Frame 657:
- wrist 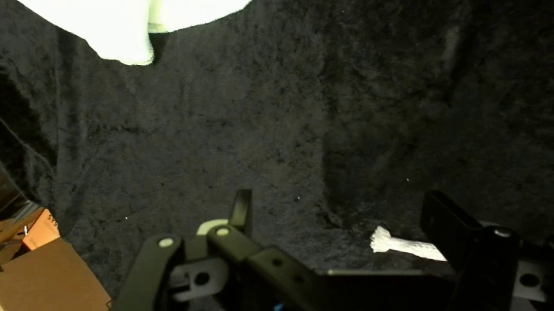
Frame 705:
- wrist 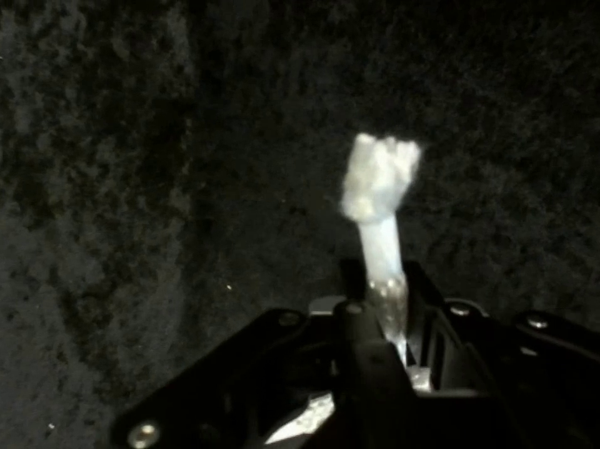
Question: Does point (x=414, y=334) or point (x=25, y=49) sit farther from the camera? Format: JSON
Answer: {"answer": "point (x=25, y=49)"}

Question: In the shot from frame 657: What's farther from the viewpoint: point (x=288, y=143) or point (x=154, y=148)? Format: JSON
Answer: {"answer": "point (x=154, y=148)"}

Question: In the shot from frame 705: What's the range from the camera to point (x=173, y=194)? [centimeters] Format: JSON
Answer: {"answer_cm": 20.8}

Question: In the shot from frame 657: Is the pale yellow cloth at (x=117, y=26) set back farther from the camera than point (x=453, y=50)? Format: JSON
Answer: {"answer": true}

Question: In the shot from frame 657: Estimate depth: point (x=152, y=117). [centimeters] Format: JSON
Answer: {"answer_cm": 35.1}

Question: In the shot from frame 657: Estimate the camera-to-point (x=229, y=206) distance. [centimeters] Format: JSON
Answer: {"answer_cm": 34.6}

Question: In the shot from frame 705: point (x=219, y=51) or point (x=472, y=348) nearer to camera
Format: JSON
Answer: {"answer": "point (x=472, y=348)"}

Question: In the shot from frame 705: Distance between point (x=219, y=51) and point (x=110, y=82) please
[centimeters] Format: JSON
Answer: {"answer_cm": 5.4}

